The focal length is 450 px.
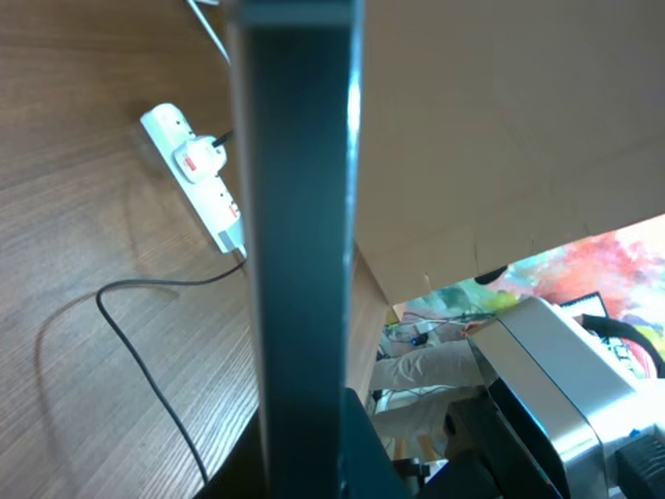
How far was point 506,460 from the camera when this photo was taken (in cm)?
15.4

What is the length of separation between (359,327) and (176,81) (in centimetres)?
54.2

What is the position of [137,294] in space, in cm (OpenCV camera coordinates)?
(-20.2, 4.7, 45.7)

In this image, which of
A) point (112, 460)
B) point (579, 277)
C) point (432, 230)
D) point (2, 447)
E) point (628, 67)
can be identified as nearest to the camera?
point (2, 447)

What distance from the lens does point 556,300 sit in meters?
2.432

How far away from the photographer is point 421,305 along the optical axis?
2.631 metres

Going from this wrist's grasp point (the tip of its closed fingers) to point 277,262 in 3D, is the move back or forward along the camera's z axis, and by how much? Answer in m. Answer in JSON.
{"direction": "back", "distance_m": 0.048}

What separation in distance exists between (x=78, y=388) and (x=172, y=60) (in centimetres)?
48.7

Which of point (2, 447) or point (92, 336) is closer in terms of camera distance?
point (2, 447)

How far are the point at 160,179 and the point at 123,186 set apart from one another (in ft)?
0.196

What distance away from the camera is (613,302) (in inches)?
92.91

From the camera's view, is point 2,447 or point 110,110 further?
point 110,110

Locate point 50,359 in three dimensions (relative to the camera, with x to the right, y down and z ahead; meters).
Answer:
(-0.232, 0.091, 0.358)

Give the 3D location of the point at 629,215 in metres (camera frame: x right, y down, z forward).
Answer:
(0.546, -0.062, 0.840)

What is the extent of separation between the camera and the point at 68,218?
41.7 cm

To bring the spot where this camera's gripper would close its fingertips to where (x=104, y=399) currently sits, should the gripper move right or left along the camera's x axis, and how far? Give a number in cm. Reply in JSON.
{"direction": "left", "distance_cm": 19.7}

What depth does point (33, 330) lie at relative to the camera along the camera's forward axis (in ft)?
1.164

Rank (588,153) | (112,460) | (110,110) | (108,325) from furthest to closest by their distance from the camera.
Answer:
(588,153) → (110,110) → (108,325) → (112,460)

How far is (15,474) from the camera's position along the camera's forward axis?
0.310 meters

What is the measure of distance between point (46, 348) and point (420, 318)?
2395 millimetres

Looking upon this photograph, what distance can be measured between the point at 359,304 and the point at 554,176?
0.439m

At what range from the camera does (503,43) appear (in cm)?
75.6

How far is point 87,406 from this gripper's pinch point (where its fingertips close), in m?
0.358

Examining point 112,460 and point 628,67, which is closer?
point 112,460

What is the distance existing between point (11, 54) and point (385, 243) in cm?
73.3

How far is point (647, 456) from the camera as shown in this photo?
101 mm

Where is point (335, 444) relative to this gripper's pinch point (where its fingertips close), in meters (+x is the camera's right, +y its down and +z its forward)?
(0.005, -0.009, -0.037)
